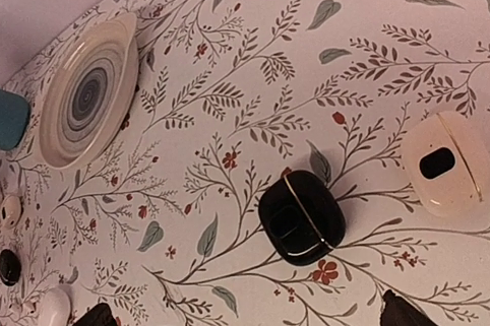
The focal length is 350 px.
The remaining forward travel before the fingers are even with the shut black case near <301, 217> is 9.0 centimeters.
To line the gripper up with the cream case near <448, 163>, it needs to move 10.1 centimeters right.
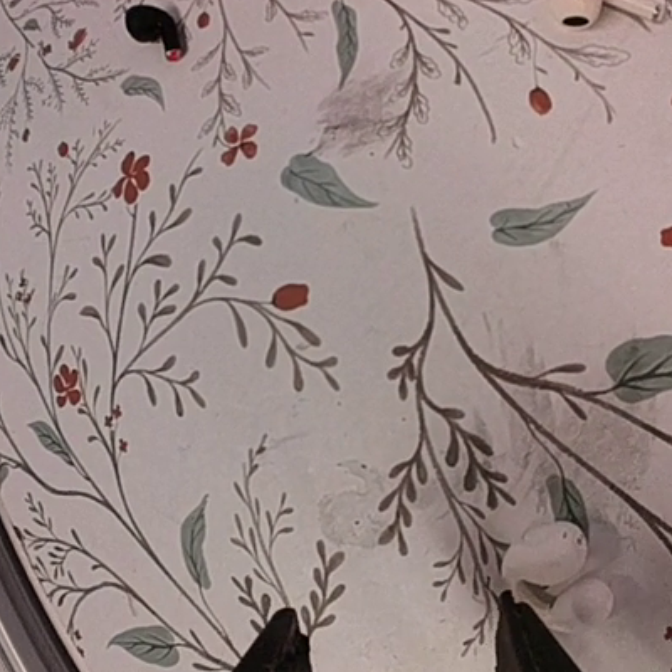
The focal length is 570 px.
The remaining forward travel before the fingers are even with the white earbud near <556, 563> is 1.9 centimeters.
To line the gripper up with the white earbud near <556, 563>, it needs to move 3.3 centimeters right.
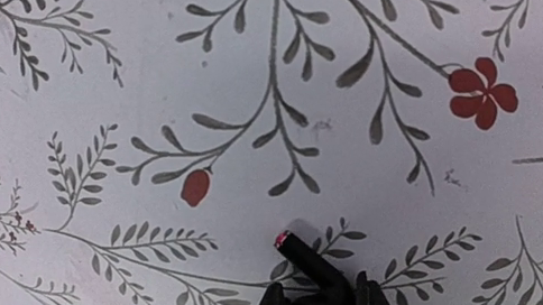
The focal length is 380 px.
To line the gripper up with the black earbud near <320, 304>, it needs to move 0.1 centimeters left.
